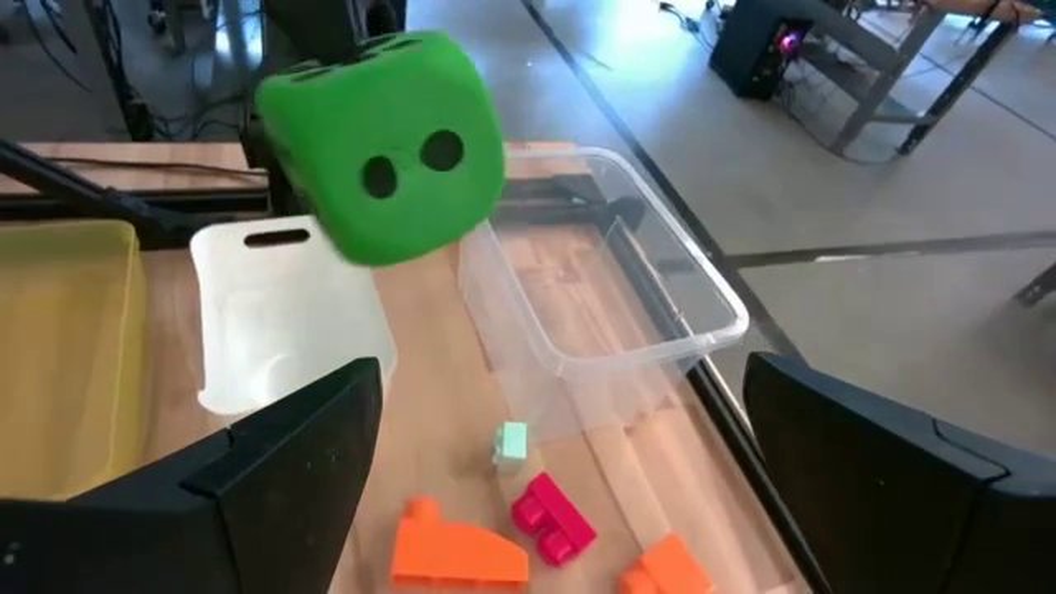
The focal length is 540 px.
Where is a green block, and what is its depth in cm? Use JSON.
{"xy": [383, 132], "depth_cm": 19.9}
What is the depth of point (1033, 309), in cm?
233.8
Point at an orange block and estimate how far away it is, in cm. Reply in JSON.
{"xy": [449, 555], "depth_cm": 37.2}
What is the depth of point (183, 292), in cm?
51.2
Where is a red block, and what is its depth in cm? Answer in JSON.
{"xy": [548, 518], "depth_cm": 41.2}
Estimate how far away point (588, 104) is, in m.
2.840
